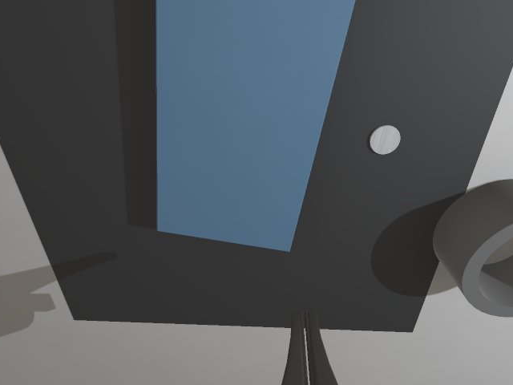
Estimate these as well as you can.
1. Quick one: fingertip distance to the box at 241,112? A rough figure will do.
12 cm
2. Quick one: fingertip distance to the coin at 385,139? A rough figure will do.
14 cm
3. Quick one: fingertip distance to pixel 183,239? A rough figure will do.
16 cm
